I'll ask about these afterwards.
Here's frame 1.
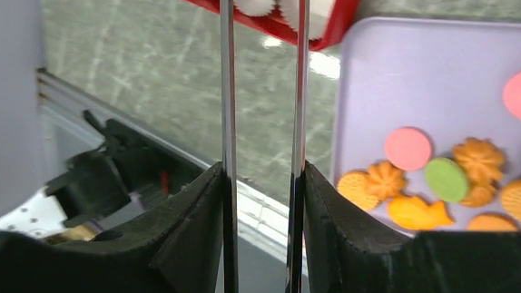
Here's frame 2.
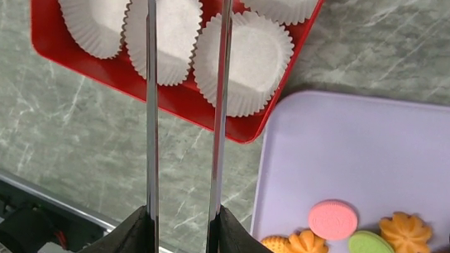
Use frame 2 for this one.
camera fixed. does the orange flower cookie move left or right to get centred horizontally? left
